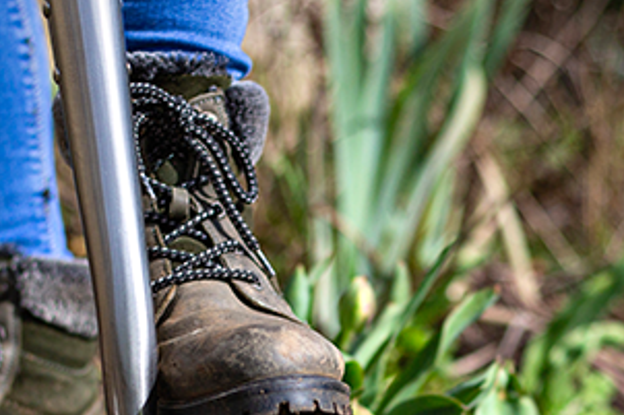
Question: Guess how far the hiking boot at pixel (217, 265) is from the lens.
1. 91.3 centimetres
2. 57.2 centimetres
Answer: 1.

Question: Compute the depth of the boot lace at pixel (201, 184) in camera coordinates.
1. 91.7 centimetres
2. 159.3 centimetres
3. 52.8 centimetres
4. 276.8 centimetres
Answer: 1.

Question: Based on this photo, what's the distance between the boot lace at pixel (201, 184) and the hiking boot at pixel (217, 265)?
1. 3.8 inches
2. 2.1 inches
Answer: 2.

